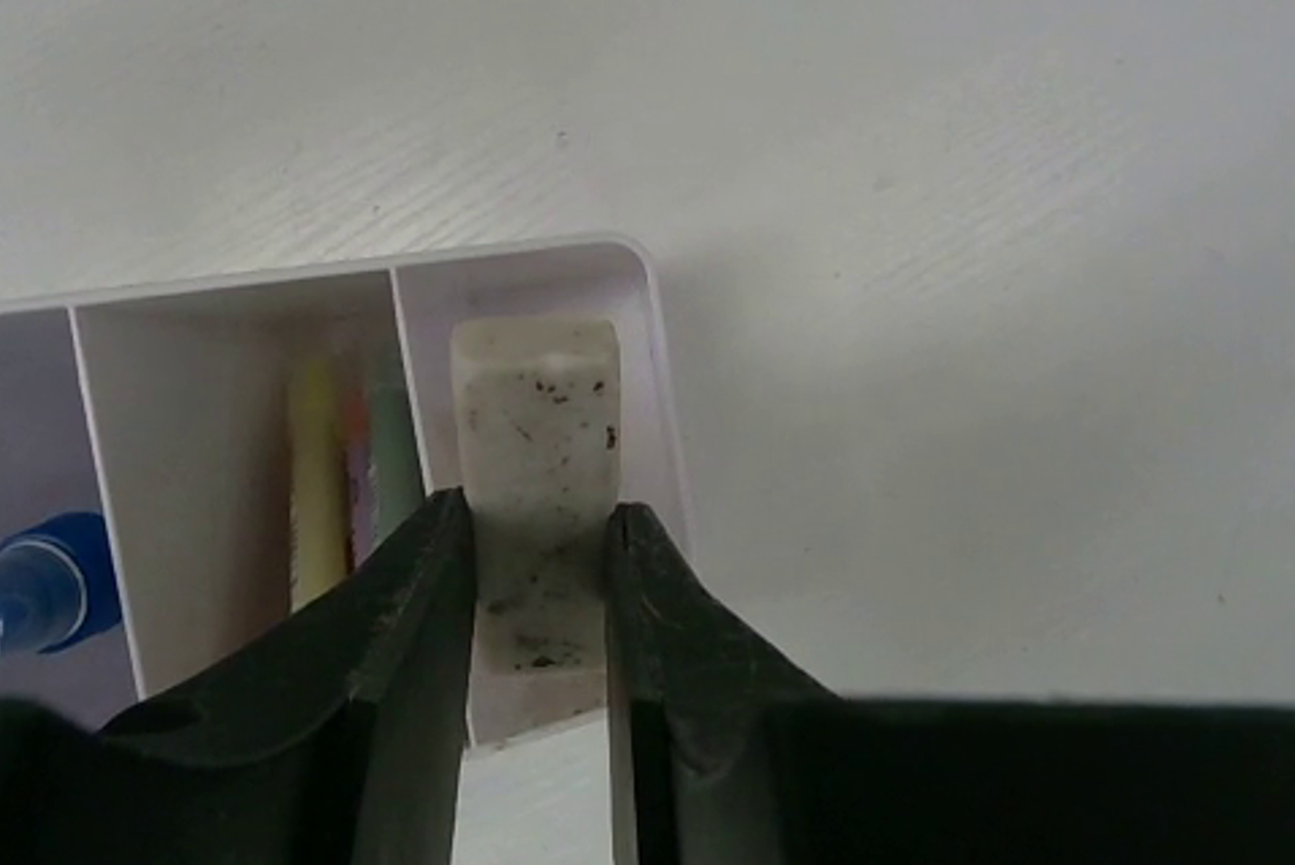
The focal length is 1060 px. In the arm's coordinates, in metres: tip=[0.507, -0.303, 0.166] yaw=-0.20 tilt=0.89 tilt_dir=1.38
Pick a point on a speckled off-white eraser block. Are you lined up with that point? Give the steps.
Speckled off-white eraser block: at (537, 443)
Spot straight below the gripper: (537, 520)
Offset right in the image ~ 0.001 m
Offset up in the image ~ 0.011 m
Image right, in the arm's axes = (cos(yaw), sin(yaw)) = (cos(-0.20), sin(-0.20)) = (0.980, -0.199)
Image up, in the arm's axes = (-sin(yaw), cos(yaw)) = (0.199, 0.980)
Move = offset right * image right + offset up * image up = 0.001 * (0.980, -0.199) + 0.011 * (0.199, 0.980) = (0.003, 0.011) m
New position = tip + move = (0.507, -0.303) + (0.003, 0.011) = (0.510, -0.292) m
Length of the move = sqrt(0.003**2 + 0.011**2) = 0.011 m
Lined up (within 0.02 m)? 0.011 < 0.02, so yes
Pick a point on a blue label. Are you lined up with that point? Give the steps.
Blue label: at (6, 595)
Spot straight below the gripper: (537, 520)
Offset right in the image ~ -0.085 m
Offset up in the image ~ -0.014 m
Image right, in the arm's axes = (cos(yaw), sin(yaw)) = (cos(-0.20), sin(-0.20)) = (0.980, -0.199)
Image up, in the arm's axes = (-sin(yaw), cos(yaw)) = (0.199, 0.980)
Move = offset right * image right + offset up * image up = -0.085 * (0.980, -0.199) + (-0.014) * (0.199, 0.980) = (-0.086, 0.003) m
New position = tip + move = (0.507, -0.303) + (-0.086, 0.003) = (0.421, -0.300) m
Length of the move = sqrt((-0.086)**2 + 0.003**2) = 0.086 m
Lined up (within 0.02 m)? 0.086 >= 0.02, so no
